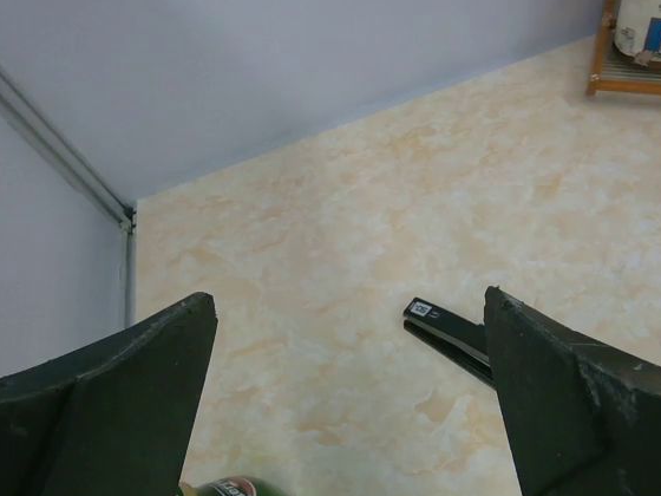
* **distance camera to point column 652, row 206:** 520 mm
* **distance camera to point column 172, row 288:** 625 mm
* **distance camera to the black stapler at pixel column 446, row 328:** 447 mm
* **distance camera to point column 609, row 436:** 74 mm
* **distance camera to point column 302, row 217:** 640 mm
